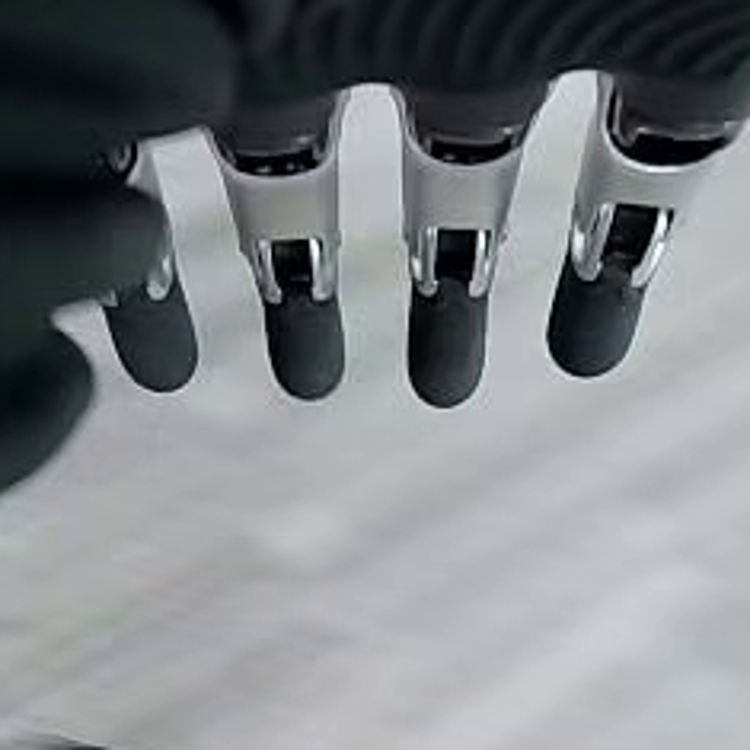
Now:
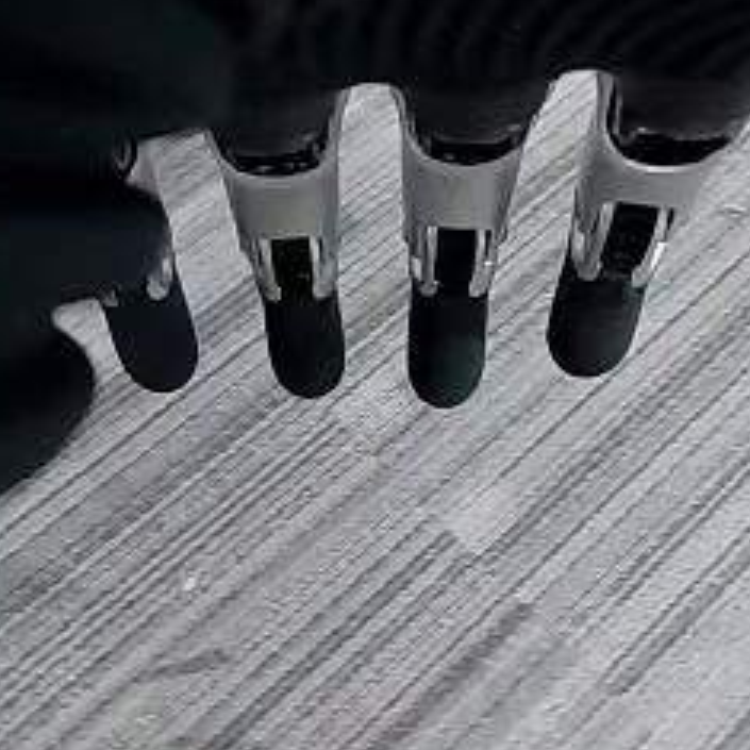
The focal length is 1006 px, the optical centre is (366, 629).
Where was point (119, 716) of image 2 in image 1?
out of view
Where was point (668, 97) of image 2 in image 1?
on the gripper
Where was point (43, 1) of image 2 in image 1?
on the gripper
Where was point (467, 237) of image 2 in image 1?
on the gripper
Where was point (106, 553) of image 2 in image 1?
out of view
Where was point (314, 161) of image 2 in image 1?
on the gripper
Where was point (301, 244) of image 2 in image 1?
on the gripper
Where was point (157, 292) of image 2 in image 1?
on the gripper
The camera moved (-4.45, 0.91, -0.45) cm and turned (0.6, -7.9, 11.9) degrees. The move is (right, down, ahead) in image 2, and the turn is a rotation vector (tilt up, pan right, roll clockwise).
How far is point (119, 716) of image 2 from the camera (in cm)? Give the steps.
Same point in image 1: out of view, so can't triangulate
Depth by eye ≈ 57.9 cm
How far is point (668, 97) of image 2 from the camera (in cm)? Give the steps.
Same point in image 1: it moves with the camera, so can't triangulate
Depth by eye ≈ 8.7 cm
